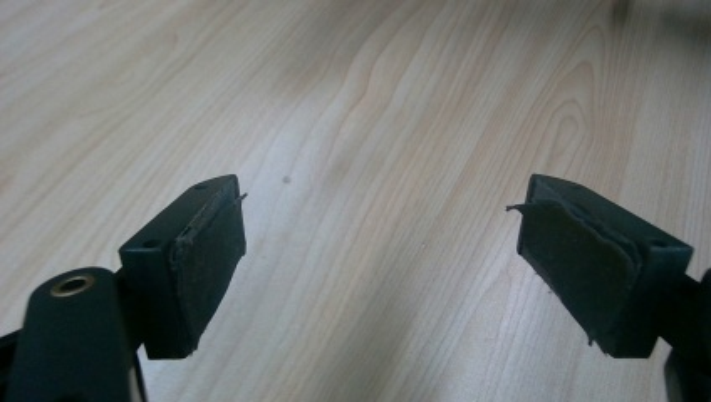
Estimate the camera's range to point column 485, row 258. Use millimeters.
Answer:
168
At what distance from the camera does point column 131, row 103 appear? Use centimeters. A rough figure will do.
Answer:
20
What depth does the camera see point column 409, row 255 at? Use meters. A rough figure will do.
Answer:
0.17
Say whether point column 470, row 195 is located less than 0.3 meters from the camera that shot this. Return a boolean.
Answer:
true
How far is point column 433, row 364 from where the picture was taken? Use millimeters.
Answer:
147
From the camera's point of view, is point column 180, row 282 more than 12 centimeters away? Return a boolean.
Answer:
false
